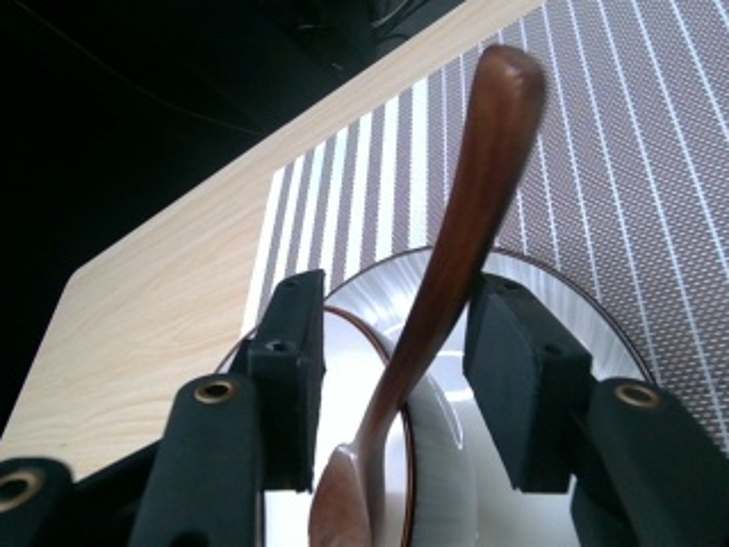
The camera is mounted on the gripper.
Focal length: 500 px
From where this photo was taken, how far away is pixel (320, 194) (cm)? 34.1 cm
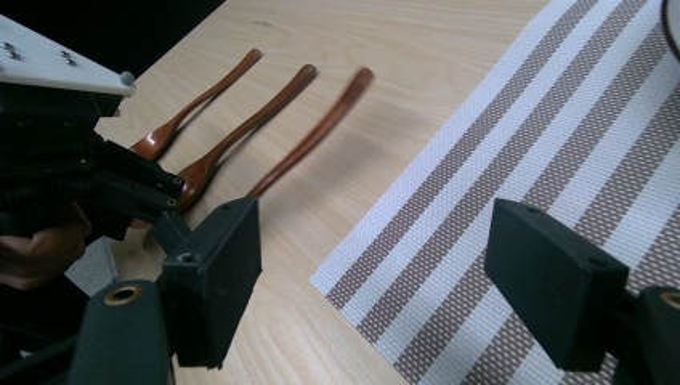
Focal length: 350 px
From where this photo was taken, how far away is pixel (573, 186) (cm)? 14.5 cm
